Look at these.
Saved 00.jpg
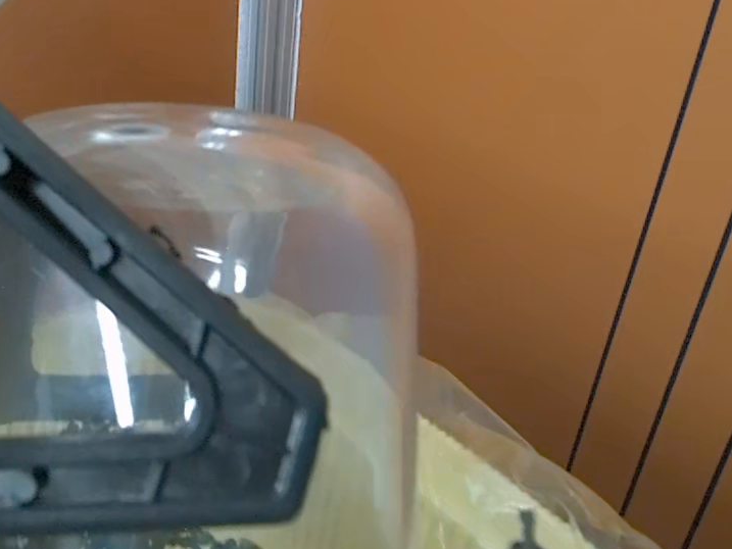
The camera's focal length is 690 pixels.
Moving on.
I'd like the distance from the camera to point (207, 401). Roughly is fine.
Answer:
It's 8 centimetres away.
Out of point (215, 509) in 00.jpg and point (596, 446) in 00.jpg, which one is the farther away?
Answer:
I'd go with point (596, 446) in 00.jpg.
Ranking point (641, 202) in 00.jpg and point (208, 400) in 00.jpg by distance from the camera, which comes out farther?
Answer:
Looks like point (641, 202) in 00.jpg.
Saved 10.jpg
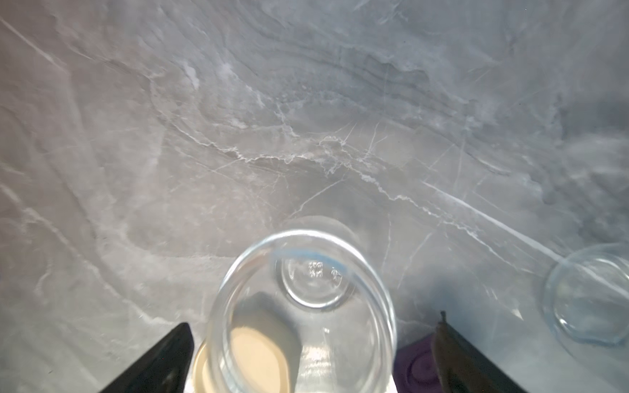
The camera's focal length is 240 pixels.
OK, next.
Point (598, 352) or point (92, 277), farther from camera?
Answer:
Probably point (92, 277).
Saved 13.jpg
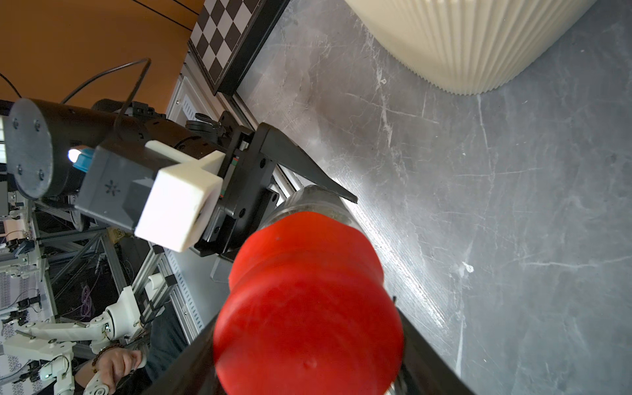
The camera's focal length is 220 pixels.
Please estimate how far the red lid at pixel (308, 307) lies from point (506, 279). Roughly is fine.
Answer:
My estimate is 30 centimetres.
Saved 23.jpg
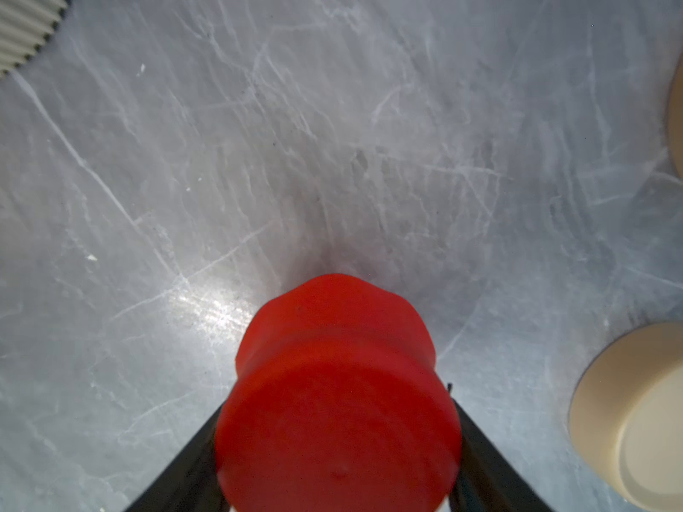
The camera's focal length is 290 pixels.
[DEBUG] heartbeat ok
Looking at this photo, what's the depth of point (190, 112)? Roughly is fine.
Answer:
Estimated at 10 centimetres.
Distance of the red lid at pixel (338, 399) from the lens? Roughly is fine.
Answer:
The red lid at pixel (338, 399) sits about 6 centimetres away.
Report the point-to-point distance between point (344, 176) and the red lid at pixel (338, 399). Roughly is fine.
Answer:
It comes to 8 centimetres.
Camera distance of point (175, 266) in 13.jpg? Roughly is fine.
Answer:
69 centimetres from the camera.
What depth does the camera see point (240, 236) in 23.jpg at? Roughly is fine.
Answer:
Looks like 12 centimetres.
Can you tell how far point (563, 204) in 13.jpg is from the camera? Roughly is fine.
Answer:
Roughly 22 centimetres.
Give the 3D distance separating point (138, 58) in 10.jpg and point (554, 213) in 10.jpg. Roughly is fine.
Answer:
About 36 centimetres, straight-line.
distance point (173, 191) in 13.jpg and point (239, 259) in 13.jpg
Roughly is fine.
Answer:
Looks like 4 centimetres.
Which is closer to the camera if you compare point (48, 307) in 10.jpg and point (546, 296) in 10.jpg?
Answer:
I'd say point (546, 296) in 10.jpg.
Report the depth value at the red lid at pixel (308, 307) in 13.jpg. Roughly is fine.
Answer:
That's 6 centimetres.
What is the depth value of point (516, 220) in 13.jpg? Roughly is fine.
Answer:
About 24 centimetres from the camera.
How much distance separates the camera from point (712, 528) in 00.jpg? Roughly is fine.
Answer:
About 51 centimetres.
